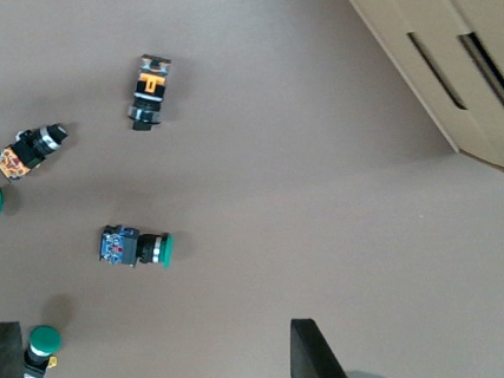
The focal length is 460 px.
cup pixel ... no cup in this image
